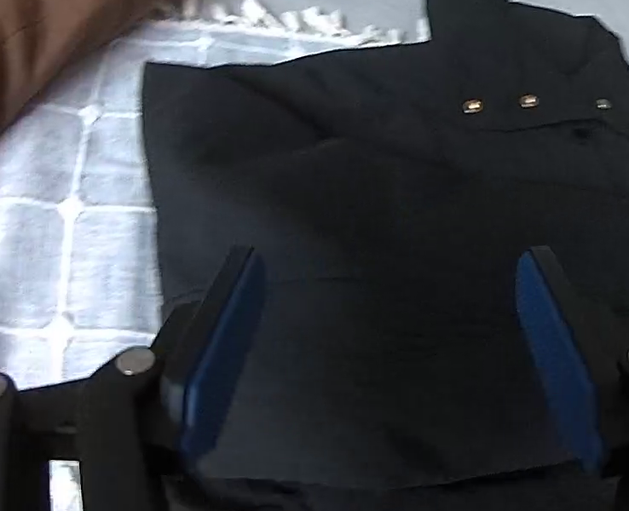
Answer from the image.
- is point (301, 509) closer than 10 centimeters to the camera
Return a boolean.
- false
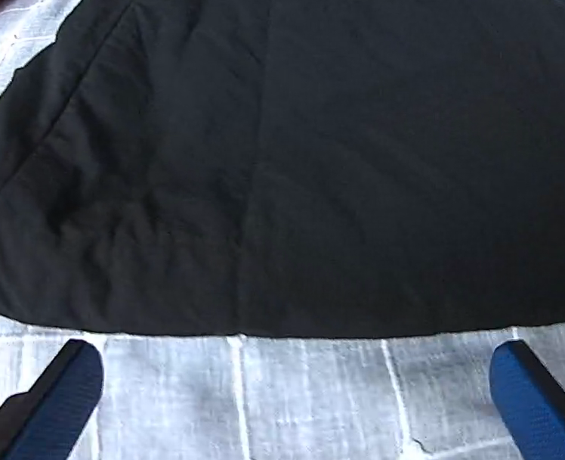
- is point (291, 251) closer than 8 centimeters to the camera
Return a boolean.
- false
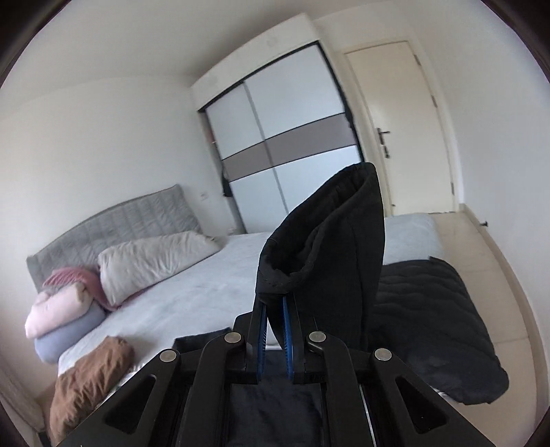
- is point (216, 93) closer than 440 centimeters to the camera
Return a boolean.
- true
